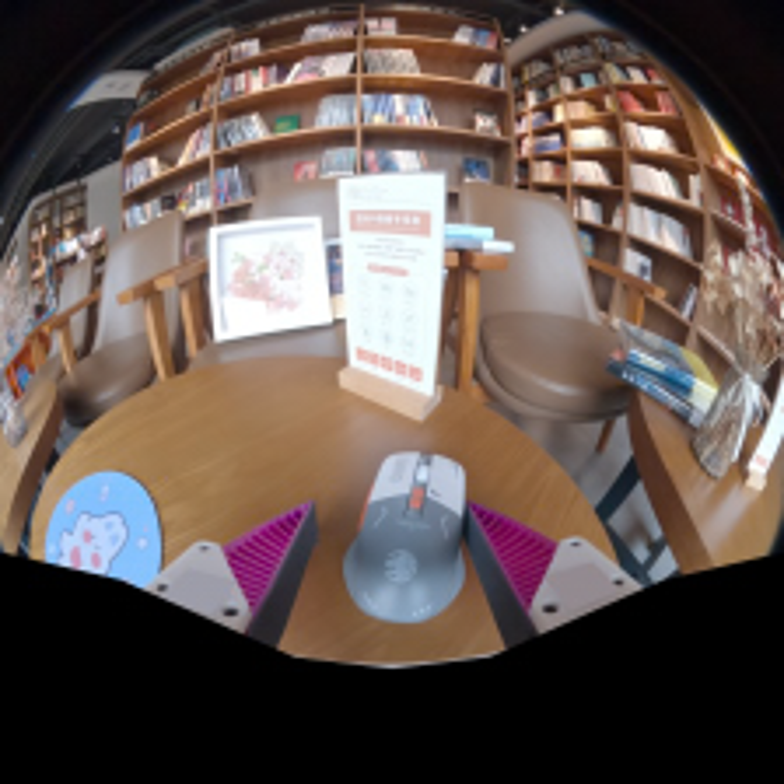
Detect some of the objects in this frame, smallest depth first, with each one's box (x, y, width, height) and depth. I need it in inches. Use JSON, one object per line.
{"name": "gray computer mouse", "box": [343, 452, 123, 171], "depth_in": 5.0}
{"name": "white sign with wooden base", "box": [340, 172, 104, 248], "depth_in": 8.8}
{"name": "book", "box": [444, 234, 70, 22], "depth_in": 20.1}
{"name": "book", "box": [444, 224, 50, 18], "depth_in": 20.8}
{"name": "white framed floral picture", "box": [210, 217, 122, 126], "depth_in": 25.6}
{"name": "brown leather chair", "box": [458, 182, 207, 242], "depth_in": 25.6}
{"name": "brown leather chair", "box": [161, 178, 185, 193], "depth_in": 29.2}
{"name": "book", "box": [294, 161, 24, 21], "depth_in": 56.9}
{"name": "book", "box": [578, 228, 17, 31], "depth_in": 81.3}

